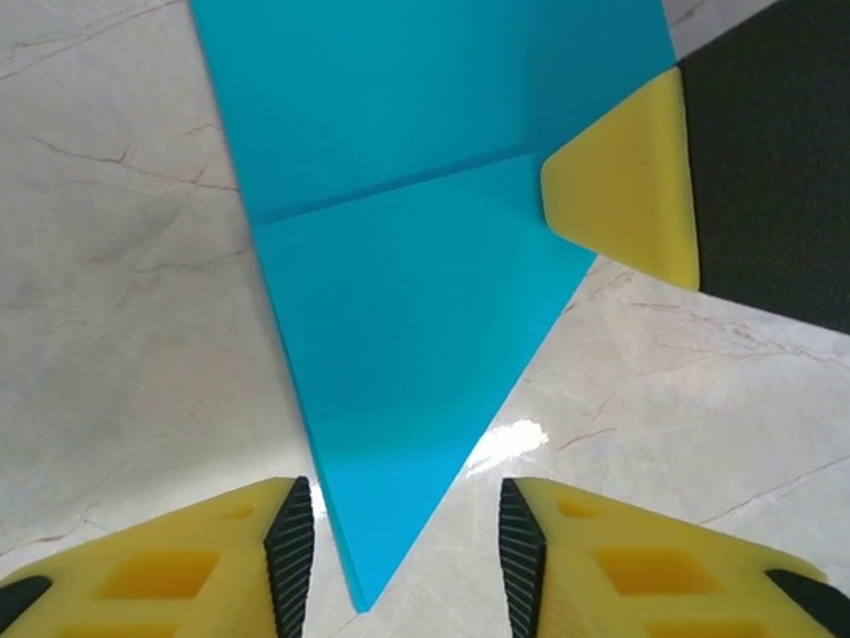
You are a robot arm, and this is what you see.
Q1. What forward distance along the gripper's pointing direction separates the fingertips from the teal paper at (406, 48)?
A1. around 8.1 cm

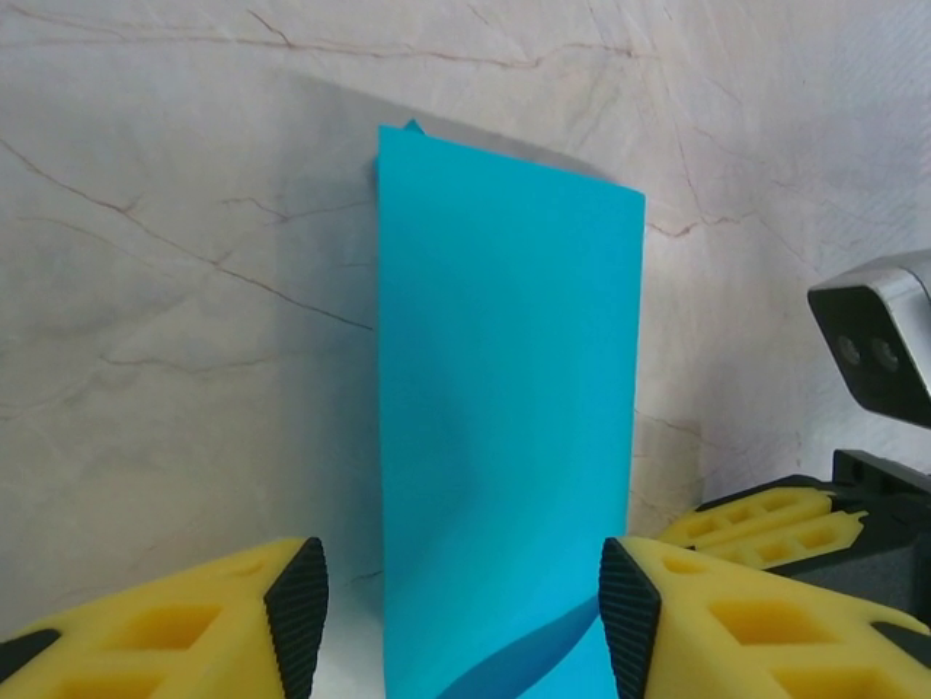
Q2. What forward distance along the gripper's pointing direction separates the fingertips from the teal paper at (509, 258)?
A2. around 5.2 cm

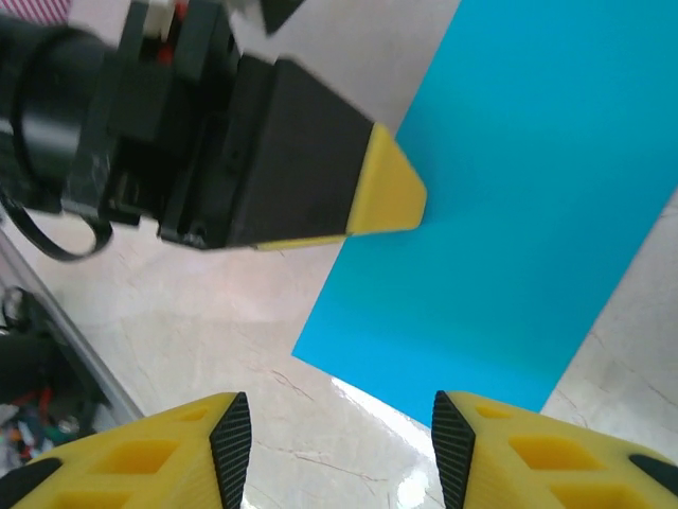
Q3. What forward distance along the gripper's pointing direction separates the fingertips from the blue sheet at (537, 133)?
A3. around 10.8 cm

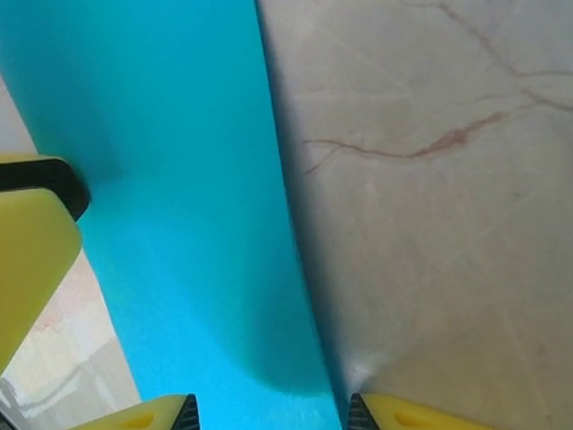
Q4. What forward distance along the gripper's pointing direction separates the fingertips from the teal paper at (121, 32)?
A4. around 3.4 cm

